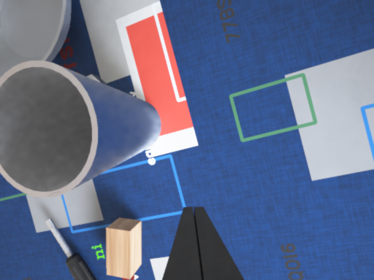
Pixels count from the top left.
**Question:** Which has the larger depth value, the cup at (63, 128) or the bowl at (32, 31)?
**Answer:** bowl

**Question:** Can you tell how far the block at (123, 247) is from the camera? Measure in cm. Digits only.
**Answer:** 21.0

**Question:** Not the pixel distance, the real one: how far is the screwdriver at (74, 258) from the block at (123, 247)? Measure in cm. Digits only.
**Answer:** 6.6

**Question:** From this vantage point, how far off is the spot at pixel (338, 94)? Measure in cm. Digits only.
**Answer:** 18.1

